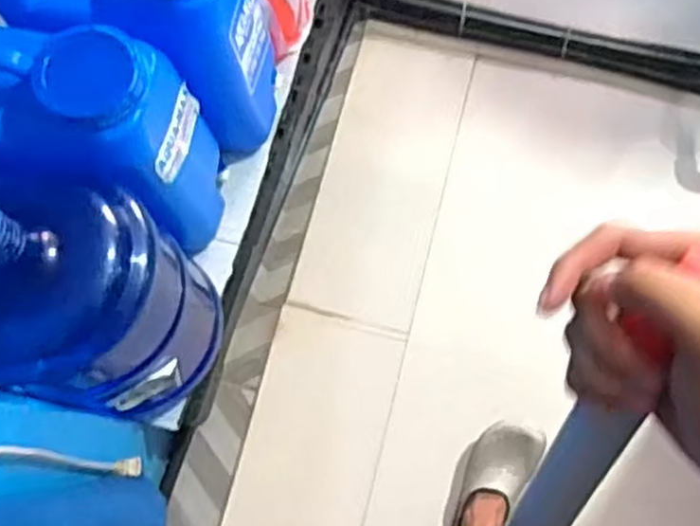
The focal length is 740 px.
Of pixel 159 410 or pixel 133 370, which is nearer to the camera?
pixel 133 370

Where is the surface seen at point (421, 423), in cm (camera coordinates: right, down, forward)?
(12.8, 27.8, 129.7)

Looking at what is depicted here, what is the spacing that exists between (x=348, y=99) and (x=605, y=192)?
0.527m

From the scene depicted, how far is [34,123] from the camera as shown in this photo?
35.25 inches

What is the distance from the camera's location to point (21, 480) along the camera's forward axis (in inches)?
32.70

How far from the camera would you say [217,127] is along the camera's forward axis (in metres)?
1.114

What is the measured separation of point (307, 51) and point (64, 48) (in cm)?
53.2

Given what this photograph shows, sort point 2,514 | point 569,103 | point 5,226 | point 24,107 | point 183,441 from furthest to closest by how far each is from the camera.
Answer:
point 569,103 → point 183,441 → point 24,107 → point 2,514 → point 5,226

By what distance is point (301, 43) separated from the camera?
1.260 metres

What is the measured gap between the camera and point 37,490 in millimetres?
857

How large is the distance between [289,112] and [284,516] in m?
0.669

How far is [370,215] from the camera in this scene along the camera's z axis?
4.495 ft

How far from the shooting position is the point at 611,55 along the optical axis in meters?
1.395

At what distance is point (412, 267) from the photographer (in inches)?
52.84

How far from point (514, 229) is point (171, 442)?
711 millimetres

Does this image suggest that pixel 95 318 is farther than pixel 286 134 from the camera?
No

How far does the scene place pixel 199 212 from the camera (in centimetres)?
108.8

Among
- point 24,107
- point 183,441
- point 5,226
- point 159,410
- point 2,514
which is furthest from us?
point 183,441

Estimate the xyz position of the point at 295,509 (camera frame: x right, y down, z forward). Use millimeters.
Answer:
(-87, 400, 1239)

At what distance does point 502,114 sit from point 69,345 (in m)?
0.906

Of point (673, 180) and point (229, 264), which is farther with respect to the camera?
point (673, 180)

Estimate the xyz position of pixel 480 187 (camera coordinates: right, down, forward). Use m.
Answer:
(0.251, -0.146, 1.386)

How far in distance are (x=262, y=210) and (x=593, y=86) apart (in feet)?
2.245
